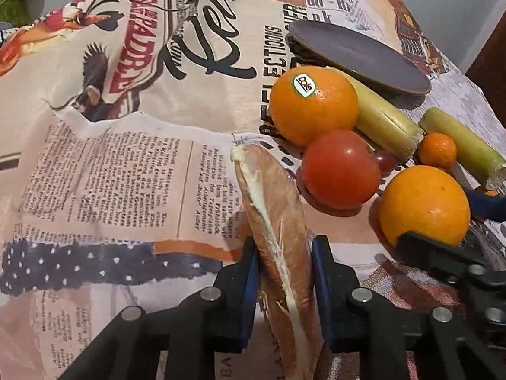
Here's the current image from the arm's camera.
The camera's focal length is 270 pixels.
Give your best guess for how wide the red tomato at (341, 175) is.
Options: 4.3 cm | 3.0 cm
4.3 cm
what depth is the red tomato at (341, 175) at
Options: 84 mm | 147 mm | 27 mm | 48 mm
147 mm
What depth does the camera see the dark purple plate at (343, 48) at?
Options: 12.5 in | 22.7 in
12.5 in
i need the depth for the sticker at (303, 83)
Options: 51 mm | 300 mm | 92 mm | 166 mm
166 mm
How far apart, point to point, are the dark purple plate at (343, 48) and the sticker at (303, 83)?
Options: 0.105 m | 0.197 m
0.197 m
